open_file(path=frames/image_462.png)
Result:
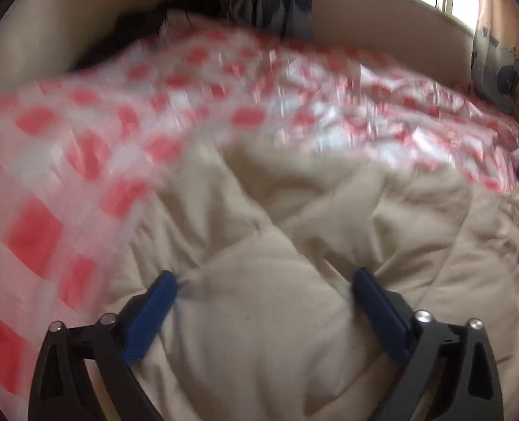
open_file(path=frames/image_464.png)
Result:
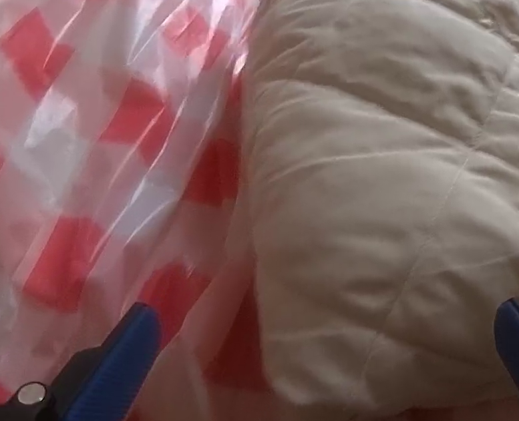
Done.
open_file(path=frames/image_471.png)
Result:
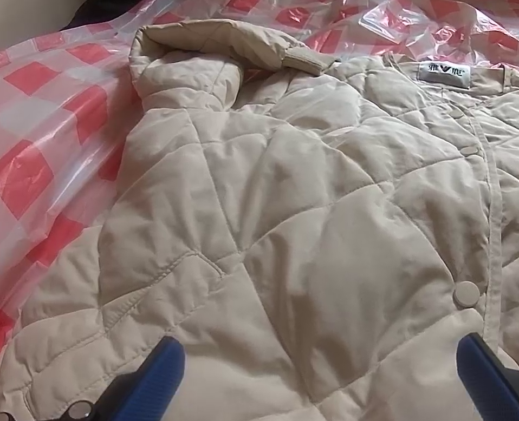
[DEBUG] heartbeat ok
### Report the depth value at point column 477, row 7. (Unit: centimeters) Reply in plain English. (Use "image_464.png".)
It's roughly 20.5 centimeters from the lens.

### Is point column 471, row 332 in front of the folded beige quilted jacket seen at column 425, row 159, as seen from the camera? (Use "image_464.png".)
yep

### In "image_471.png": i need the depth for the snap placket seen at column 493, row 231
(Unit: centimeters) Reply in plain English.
Around 16.0 centimeters.

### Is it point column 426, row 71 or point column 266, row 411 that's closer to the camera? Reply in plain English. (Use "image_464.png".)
Point column 426, row 71 is nearer.

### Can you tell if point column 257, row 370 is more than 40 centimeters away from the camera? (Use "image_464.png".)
nope

